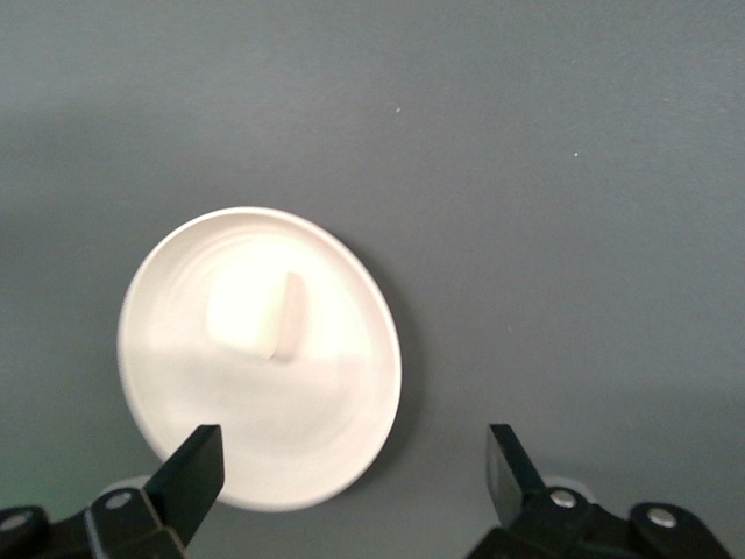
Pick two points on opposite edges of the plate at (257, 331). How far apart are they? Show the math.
True span ≈ 19.4 cm
Edges: (138, 270), (383, 443)
Span in the image = √((383 - 138)² + (443 - 270)²) = 300 px
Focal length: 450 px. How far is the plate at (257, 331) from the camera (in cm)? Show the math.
Depth = focal length · true span / span in the image = 450 · 19.4 / 300 = 29.1 cm
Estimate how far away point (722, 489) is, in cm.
26.3
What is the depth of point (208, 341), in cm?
31.4
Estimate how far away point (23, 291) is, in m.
0.35
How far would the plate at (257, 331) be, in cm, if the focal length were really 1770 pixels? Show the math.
Depth = focal length · true span / span in the image = 1770 · 19.4 / 300 = 114.5 cm
